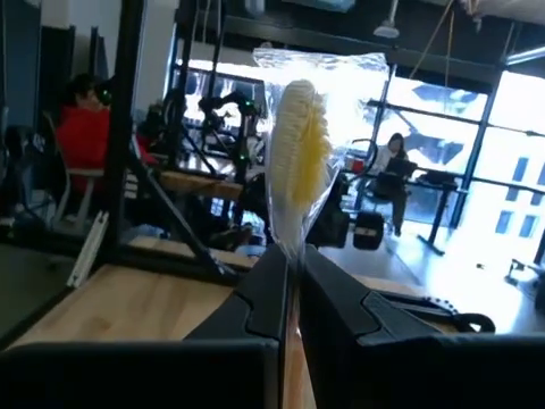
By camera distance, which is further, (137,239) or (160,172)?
(160,172)

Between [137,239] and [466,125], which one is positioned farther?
[466,125]

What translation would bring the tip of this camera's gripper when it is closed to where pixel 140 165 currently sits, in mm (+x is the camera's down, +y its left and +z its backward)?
(-92, 260, -586)

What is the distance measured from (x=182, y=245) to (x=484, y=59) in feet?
15.49

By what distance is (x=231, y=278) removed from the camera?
0.74m

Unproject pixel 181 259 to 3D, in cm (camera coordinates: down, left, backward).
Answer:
(11.7, 19.4, -77.8)

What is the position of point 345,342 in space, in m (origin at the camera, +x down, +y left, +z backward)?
(0.024, -0.013, -0.064)

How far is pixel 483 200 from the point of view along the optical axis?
4.59m

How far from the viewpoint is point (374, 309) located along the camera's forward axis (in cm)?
6.8

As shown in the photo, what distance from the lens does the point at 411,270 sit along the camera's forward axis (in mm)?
3426

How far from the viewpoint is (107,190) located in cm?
69.9

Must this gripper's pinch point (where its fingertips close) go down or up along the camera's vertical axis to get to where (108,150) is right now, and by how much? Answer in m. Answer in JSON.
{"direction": "up", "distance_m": 0.119}

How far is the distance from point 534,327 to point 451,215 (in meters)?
2.01

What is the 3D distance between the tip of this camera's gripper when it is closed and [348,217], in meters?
0.48

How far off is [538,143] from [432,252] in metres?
1.91

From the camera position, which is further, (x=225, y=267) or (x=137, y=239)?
(x=137, y=239)

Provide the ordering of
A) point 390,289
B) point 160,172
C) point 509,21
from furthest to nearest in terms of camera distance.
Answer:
1. point 509,21
2. point 160,172
3. point 390,289

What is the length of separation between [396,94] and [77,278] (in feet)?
14.70

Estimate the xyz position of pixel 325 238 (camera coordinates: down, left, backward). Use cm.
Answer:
(4.8, -7.6, -53.5)

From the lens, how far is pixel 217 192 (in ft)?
5.68

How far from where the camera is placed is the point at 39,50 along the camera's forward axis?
309.3cm

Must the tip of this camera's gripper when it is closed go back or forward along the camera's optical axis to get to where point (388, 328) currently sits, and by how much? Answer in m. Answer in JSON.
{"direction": "back", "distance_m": 0.048}

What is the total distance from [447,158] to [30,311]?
4.79m

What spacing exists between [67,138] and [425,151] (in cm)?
392.7

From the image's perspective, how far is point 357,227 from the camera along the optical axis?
1.941ft

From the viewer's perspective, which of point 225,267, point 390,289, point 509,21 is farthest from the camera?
point 509,21

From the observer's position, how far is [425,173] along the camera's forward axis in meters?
4.46
